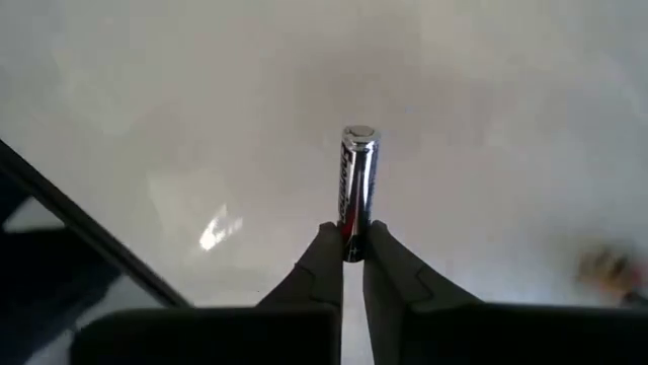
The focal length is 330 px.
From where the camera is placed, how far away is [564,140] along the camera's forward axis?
0.156 meters

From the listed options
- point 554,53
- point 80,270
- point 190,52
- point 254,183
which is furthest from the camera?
point 80,270

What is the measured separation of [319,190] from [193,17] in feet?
0.369

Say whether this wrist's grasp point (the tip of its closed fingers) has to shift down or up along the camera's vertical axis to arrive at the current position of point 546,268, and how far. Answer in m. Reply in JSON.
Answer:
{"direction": "down", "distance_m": 0.030}

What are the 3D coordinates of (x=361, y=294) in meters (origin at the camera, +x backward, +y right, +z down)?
(-0.215, 0.027, 0.074)

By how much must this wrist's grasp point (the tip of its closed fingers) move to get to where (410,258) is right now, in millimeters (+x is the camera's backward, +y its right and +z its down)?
(33, 10, -1)

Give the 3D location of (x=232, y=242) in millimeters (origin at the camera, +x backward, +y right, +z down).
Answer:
(-218, -59, 41)

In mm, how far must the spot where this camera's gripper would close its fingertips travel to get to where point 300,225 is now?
97

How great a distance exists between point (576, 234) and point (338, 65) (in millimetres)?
153

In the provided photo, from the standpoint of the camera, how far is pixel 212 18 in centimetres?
16.6

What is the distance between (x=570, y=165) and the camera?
160 mm

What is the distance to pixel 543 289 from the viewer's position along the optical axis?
0.616ft

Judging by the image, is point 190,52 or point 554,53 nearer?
point 554,53

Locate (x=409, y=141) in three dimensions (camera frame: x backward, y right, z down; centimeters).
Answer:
(-17.1, 4.6, -2.1)

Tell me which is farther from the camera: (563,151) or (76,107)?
(76,107)

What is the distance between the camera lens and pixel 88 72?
190mm

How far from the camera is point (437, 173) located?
174 mm

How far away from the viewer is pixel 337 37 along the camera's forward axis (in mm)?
158

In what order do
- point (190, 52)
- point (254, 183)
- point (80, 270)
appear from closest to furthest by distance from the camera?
point (190, 52)
point (254, 183)
point (80, 270)

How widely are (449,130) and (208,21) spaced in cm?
13.5

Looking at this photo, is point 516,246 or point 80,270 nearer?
point 516,246

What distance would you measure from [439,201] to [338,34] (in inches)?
4.00

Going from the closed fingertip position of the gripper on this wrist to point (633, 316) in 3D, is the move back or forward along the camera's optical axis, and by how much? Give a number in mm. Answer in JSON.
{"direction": "back", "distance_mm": 75}

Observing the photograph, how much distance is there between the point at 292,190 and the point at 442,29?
4.47 inches

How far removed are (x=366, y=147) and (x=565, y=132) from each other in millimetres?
121

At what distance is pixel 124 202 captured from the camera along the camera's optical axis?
0.222 metres

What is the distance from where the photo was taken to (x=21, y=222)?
8.66 inches
